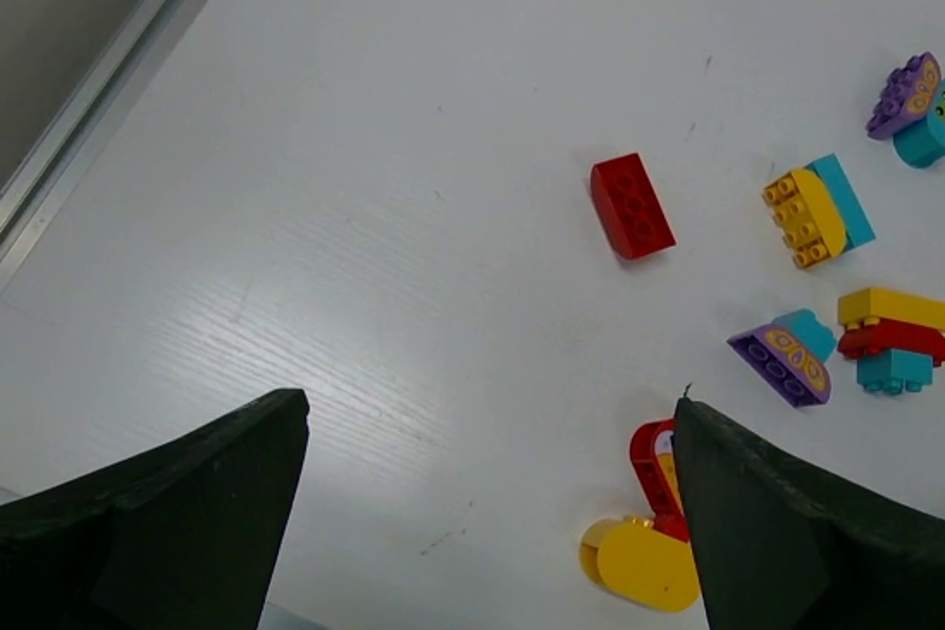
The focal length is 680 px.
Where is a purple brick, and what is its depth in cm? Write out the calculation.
Pixel: (775, 353)
Opposite edges: (753, 330), (824, 402)
Apparent size = sqrt((824 - 753)**2 + (402 - 330)**2) = 101 px
Real size ~ 6.2 cm
Distance = focal length * real size / apparent size = 680 * 6.2 / 101 = 41.7 cm
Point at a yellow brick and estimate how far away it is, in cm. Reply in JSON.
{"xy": [875, 303], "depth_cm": 43.0}
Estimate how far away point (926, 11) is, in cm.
53.0
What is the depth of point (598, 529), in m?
0.383
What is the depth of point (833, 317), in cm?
45.7
